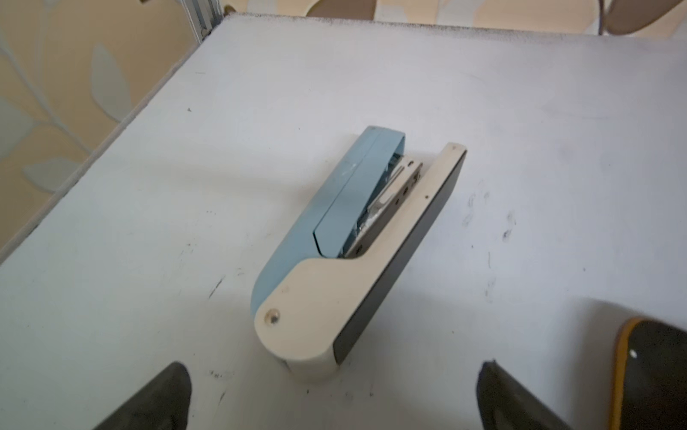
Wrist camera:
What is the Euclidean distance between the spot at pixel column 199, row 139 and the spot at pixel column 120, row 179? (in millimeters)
65 mm

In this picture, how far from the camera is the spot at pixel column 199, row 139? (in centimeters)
24.1 cm

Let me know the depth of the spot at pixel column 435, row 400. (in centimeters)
13.7 cm

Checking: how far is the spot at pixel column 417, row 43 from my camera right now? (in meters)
0.325 m

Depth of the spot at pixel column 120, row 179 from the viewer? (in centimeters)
21.7 cm

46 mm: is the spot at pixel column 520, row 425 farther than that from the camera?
Yes

